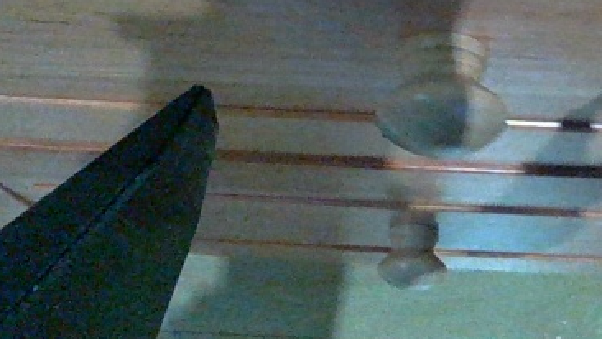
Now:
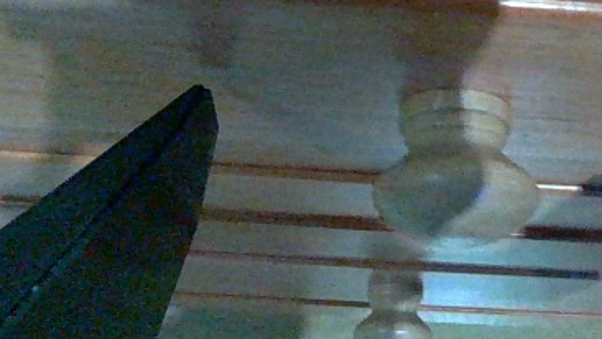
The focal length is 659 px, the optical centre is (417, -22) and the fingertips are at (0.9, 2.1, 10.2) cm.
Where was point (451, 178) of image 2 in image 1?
[435, 97]
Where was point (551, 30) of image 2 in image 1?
out of view
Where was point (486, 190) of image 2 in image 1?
[462, 106]
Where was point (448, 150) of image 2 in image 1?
[433, 78]
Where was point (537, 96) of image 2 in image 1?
[507, 37]
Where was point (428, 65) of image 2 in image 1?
[416, 11]
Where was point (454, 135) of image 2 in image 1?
[439, 67]
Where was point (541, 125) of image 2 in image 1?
[516, 64]
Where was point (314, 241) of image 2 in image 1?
[342, 182]
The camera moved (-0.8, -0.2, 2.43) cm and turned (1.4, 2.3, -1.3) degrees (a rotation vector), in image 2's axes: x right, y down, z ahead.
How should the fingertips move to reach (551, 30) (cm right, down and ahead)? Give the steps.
In image 1: out of view, so can't triangulate
Depth by eye ≈ 8.5 cm
Right of the camera = (x - centre x) · depth / focal length = (551 - 417) · 8.5 / 659 = 1.7 cm
Down from the camera = (y - centre y) · depth / focal length = (30 - (-22)) · 8.5 / 659 = 0.7 cm
Offset = (right, down, depth) - fingertips = (1.7, 0.7, 8.5) - (0.9, 2.1, 10.2) = (0.8, -1.4, -1.7) cm
Between the fingers? no
